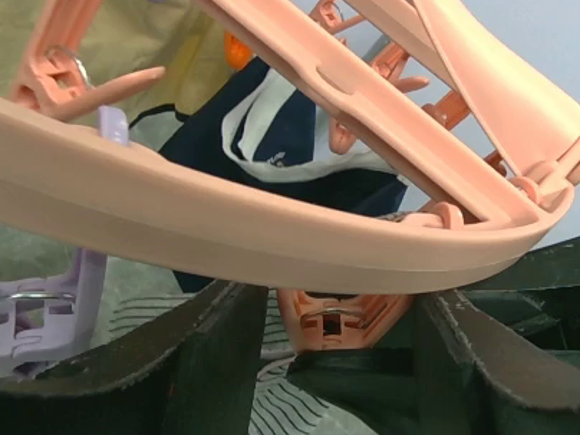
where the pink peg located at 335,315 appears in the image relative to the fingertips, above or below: Below.
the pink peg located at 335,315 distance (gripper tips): 1.2 centimeters.
